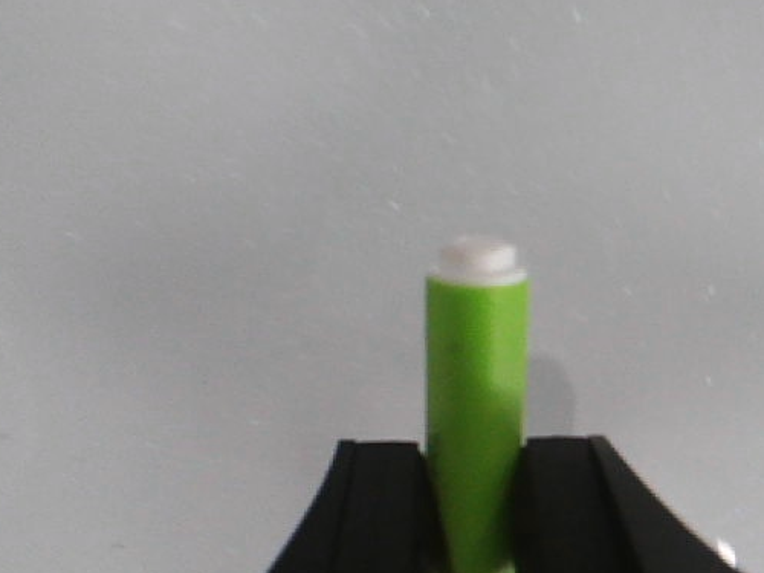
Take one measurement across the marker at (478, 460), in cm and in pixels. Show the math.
Real span ≈ 1.3 cm
Edge pixels: (428, 460), (517, 460)
Span in the image = 517 − 428 = 89 px
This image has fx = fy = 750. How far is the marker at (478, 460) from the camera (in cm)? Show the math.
Depth = focal length × real span / span in the image = 750 × 1.3 / 89 = 11.0 cm
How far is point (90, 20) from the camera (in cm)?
14.9
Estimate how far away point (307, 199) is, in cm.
14.9
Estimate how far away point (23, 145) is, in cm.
15.3
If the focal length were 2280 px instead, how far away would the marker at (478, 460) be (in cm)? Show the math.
Depth = focal length × real span / span in the image = 2280 × 1.3 / 89 = 33.3 cm
